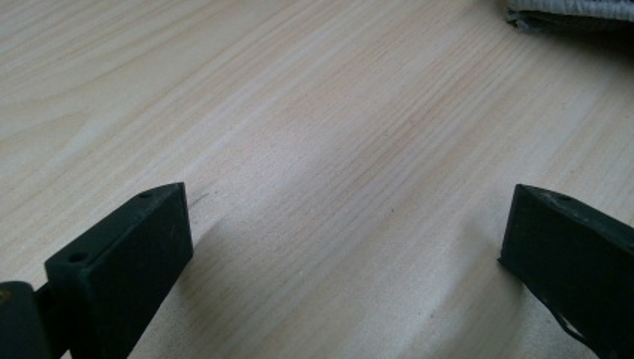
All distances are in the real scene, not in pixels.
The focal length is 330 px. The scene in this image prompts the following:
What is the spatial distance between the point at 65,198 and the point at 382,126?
11.1 cm

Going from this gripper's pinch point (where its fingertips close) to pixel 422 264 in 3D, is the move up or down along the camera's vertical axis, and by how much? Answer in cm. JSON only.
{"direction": "down", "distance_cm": 1.8}

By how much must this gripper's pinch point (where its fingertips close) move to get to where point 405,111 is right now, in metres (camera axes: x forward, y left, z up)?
(0.007, -0.024, 0.033)

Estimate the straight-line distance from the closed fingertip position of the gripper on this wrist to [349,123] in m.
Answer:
0.028

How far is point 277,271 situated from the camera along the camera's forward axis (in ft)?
0.315

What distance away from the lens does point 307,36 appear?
0.455ft

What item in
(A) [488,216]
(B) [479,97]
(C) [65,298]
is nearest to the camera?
(C) [65,298]

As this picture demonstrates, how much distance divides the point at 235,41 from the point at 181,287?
0.101m

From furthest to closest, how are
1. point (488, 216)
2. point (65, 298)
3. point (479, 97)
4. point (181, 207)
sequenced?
point (479, 97)
point (488, 216)
point (181, 207)
point (65, 298)

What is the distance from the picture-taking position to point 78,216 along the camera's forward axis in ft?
0.340

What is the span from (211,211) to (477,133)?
0.096 meters

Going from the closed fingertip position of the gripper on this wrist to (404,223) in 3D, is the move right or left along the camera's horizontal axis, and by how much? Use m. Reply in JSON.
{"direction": "right", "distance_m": 0.018}

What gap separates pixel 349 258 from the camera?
0.097 meters

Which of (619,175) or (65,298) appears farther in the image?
(619,175)

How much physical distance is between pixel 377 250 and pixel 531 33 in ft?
0.389

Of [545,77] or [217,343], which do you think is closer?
[217,343]

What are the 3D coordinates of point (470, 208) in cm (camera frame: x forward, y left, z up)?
(10.4, -4.9, -0.9)

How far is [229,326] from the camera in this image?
0.293 ft

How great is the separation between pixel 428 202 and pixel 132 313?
85 millimetres

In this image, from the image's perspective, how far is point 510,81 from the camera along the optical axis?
4.98 inches

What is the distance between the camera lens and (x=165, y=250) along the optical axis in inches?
2.91

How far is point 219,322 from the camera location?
9.0cm

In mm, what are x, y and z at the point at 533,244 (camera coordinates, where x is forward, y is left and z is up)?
(76, -51, -15)

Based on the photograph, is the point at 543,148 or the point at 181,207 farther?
the point at 543,148

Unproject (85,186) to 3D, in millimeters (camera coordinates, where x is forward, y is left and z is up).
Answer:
(108, 78, -2)

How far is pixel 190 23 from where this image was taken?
0.143 metres
